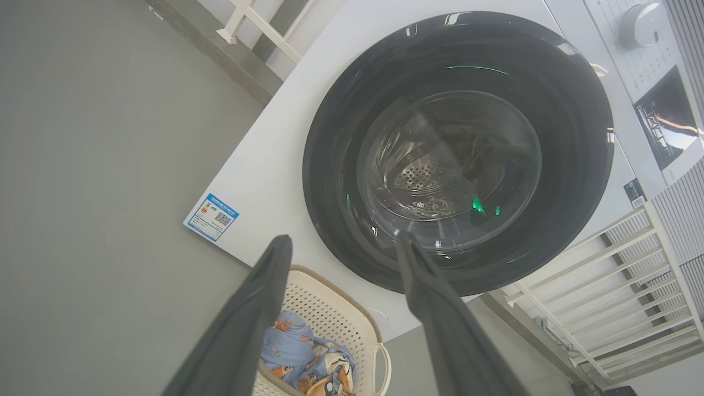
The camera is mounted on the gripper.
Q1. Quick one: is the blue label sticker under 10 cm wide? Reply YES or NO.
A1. YES

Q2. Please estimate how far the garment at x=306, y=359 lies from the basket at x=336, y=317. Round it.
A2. 12 cm

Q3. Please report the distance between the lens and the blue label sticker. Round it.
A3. 54 cm

